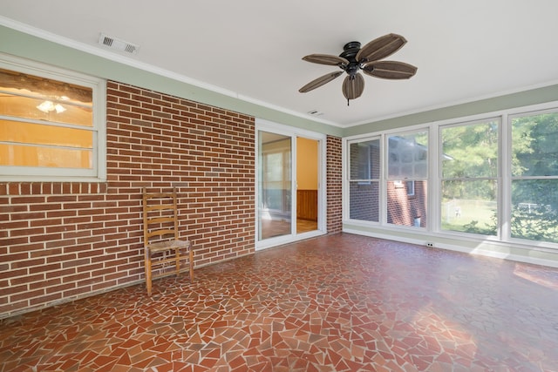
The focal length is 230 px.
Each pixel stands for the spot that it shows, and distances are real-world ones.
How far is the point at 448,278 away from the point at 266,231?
2790mm

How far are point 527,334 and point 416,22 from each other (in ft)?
8.83

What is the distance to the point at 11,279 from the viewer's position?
209cm

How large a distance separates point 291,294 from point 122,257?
6.41 feet

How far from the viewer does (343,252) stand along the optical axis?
3.97 meters

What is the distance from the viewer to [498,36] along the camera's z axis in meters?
2.24

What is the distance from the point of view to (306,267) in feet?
10.7

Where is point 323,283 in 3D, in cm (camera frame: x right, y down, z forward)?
(51, 113, 272)

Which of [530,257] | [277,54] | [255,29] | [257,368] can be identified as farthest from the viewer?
[530,257]

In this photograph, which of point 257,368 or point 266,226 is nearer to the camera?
point 257,368

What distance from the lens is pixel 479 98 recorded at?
3807mm

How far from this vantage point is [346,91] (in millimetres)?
2721

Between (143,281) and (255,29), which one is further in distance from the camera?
(143,281)

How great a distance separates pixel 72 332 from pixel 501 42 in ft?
15.3

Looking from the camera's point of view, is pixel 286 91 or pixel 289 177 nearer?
pixel 286 91

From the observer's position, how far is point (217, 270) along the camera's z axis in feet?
10.4

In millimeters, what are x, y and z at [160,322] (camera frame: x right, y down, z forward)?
(-994, 1152, 1973)

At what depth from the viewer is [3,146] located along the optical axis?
2129 mm

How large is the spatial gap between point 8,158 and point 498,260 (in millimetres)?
6133

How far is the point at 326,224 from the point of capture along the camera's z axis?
5375 millimetres

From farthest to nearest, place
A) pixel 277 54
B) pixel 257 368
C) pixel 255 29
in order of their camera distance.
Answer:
pixel 277 54 → pixel 255 29 → pixel 257 368

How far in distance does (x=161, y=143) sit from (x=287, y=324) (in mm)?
2510

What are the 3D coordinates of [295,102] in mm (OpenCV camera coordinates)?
(281, -1456, 4078)
